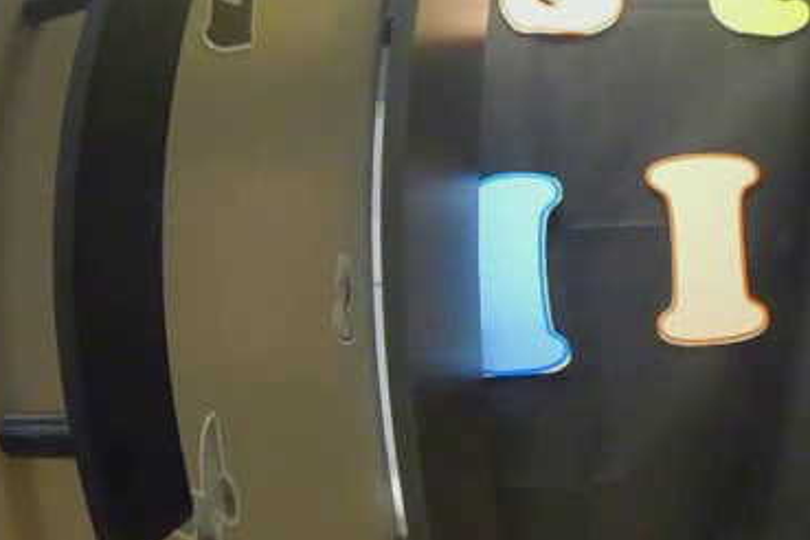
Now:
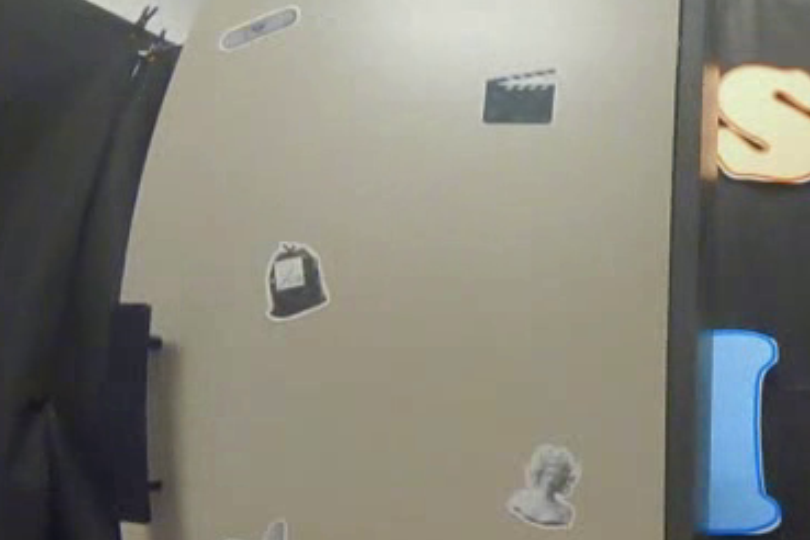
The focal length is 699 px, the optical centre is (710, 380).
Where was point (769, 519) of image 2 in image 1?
[558, 357]
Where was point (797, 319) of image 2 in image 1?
[581, 161]
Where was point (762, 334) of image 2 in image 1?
[546, 176]
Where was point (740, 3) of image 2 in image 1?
out of view
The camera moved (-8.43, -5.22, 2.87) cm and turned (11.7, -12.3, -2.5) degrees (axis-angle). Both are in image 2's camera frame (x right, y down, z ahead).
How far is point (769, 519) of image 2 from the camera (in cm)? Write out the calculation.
Match in image 1: (558, 357)
Lens distortion: too large to triangulate
Estimated depth: about 91.3 cm
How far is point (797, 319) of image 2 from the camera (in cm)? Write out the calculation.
Match in image 1: (581, 161)
Lens distortion: too large to triangulate
Estimated depth: about 95.6 cm
